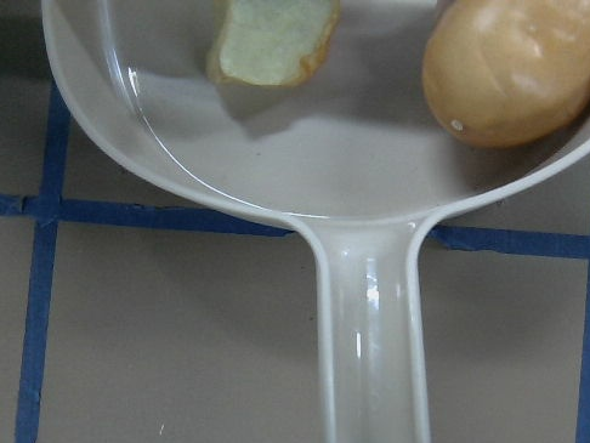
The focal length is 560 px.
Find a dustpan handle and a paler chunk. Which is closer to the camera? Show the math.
Dustpan handle: at (367, 365), depth: about 15.8 cm
Paler chunk: at (272, 37), depth: about 21.6 cm
Comparison: 15.8 < 21.6
Closer to the camera: dustpan handle
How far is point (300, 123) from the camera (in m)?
0.23
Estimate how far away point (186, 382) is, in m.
0.24
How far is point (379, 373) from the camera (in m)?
0.16
